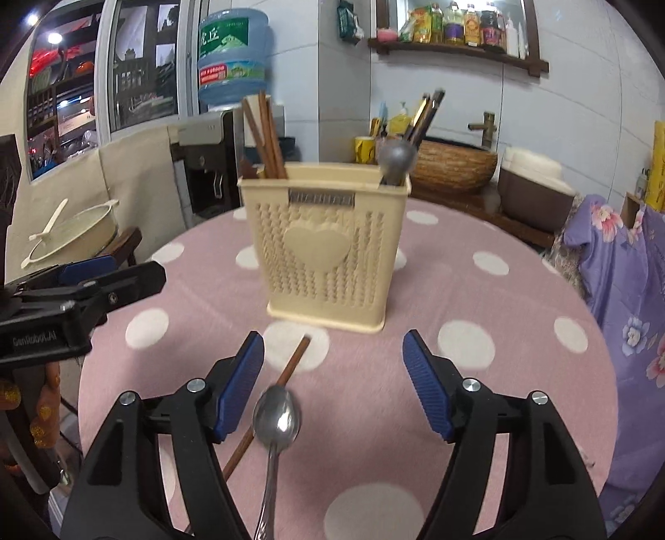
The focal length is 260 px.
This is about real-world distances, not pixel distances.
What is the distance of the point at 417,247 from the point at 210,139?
711 millimetres

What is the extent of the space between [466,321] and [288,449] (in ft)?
0.780

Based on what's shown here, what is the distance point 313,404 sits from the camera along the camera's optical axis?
0.641ft

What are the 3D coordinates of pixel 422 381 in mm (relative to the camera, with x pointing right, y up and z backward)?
(36, -45, -91)

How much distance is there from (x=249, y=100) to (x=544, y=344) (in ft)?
2.848

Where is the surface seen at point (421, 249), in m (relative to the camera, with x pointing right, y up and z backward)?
(0.148, 0.033, -0.409)

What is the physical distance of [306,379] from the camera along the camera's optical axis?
217mm

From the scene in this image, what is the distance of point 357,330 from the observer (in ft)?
0.867

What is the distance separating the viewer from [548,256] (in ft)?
1.677

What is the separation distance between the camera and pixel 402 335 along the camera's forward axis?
0.856 feet

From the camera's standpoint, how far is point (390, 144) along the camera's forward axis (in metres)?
0.206

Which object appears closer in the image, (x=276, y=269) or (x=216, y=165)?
(x=276, y=269)

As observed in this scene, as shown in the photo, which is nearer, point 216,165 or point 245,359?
point 245,359

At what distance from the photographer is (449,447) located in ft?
0.505

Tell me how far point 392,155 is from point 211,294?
0.902 ft

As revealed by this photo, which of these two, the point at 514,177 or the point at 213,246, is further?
the point at 514,177

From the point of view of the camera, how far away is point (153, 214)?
0.819 meters
